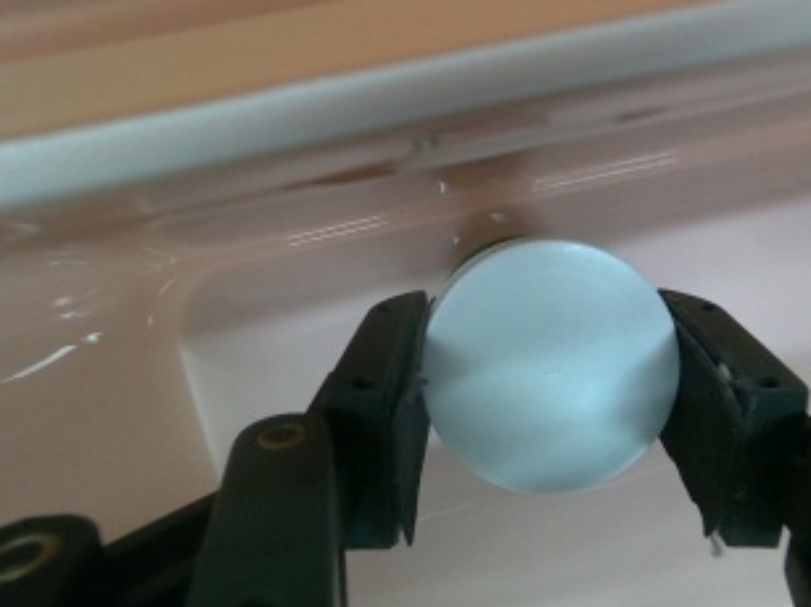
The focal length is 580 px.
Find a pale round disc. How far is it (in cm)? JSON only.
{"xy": [548, 368], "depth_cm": 8.6}
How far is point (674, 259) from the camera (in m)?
0.16
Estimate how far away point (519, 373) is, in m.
0.09
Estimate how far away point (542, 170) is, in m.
0.15
